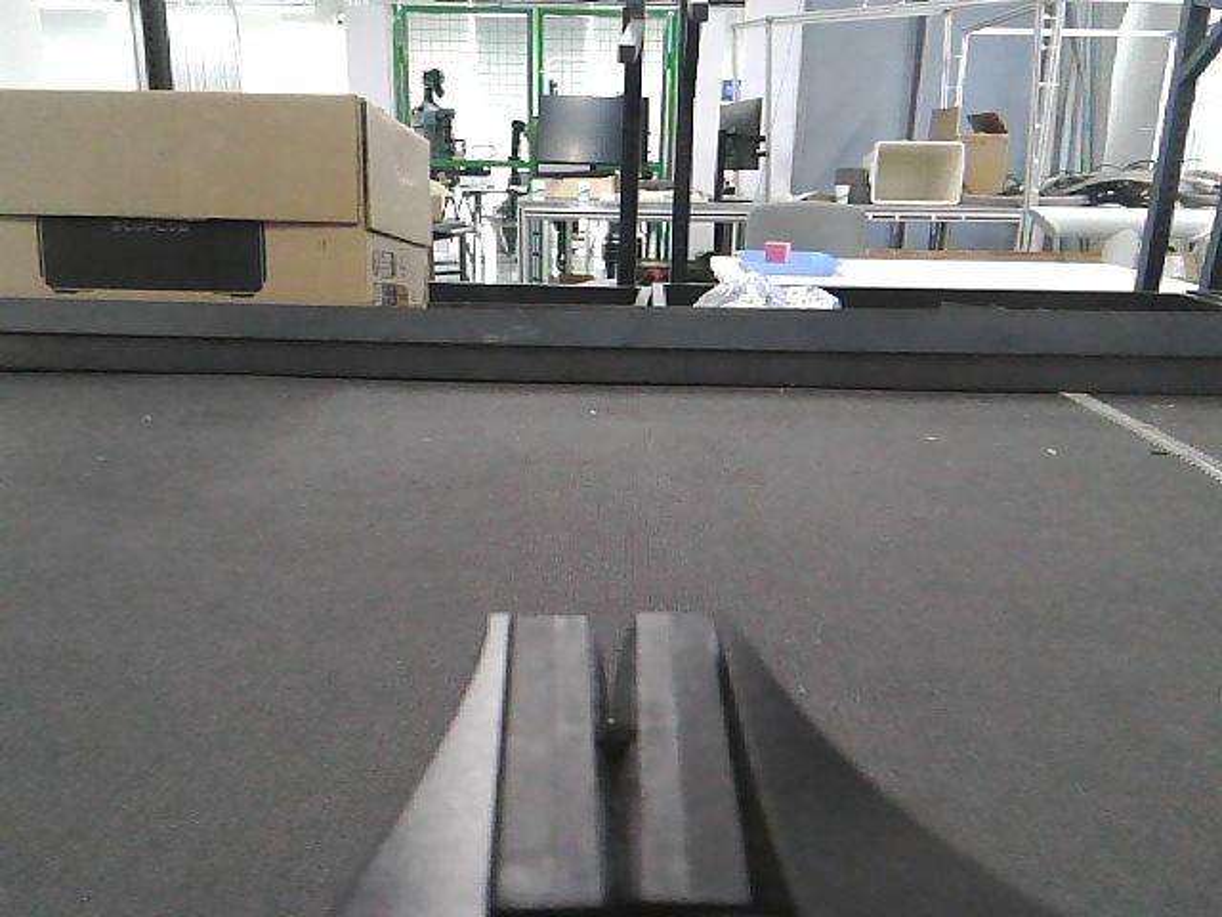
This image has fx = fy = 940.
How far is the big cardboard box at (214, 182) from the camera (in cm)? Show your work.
True size ≈ 21.0 cm
Endpoints: (212, 299), (217, 93)
Size in pixels = √((217 - 212)² + (299 - 93)²) = 206 px
Depth = focal length · true size / size in pixels = 940 · 21.0 / 206 = 95.8 cm
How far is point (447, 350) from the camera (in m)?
0.984
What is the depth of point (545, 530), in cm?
60.9
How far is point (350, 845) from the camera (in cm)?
33.2
